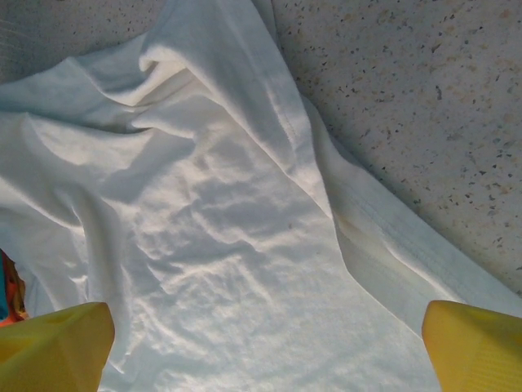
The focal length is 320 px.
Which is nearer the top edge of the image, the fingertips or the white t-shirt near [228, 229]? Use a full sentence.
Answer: The white t-shirt near [228, 229] is nearer the top of the image than the fingertips.
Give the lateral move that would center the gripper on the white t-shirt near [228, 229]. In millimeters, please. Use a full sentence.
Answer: To line the gripper up with the white t-shirt near [228, 229], it needs to move 29 mm left.
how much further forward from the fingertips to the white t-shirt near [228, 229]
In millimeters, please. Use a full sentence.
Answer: The approach depth from the fingertips to the white t-shirt near [228, 229] is about 152 mm.
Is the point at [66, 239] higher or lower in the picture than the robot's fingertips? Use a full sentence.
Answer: The point at [66, 239] is higher in the picture.
